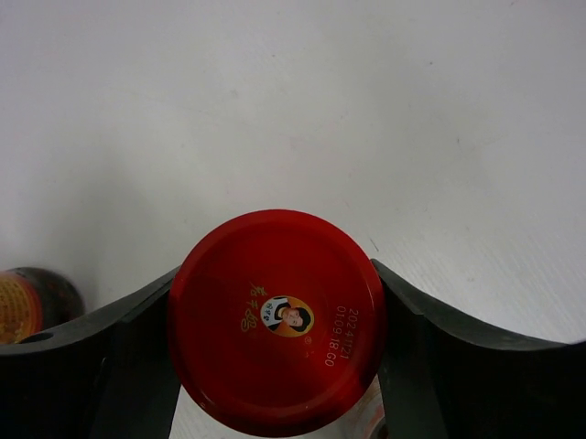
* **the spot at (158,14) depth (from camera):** 0.283 meters.
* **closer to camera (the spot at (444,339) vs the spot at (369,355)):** The spot at (444,339).
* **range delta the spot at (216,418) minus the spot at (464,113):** -0.161 meters.
